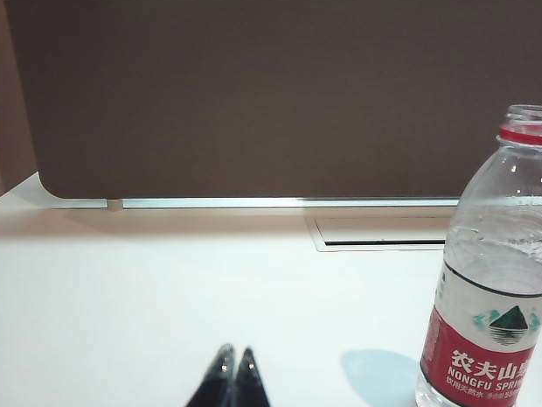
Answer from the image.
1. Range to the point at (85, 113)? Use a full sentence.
The depth of the point at (85, 113) is 57.9cm.
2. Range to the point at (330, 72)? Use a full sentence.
The depth of the point at (330, 72) is 57.2cm.
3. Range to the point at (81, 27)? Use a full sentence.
The depth of the point at (81, 27) is 52.9cm.
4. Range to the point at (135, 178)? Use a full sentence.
The depth of the point at (135, 178) is 62.9cm.
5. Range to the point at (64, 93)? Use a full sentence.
The depth of the point at (64, 93) is 56.5cm.
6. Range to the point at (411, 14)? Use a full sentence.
The depth of the point at (411, 14) is 54.4cm.
